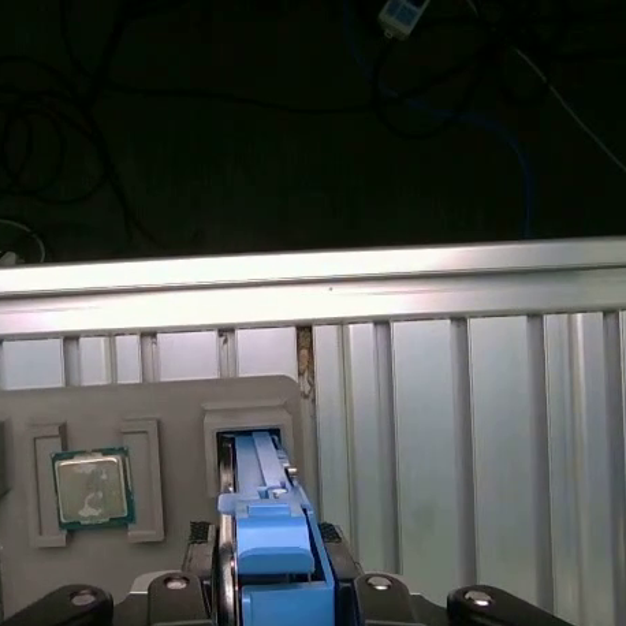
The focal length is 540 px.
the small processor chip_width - 0.035m.
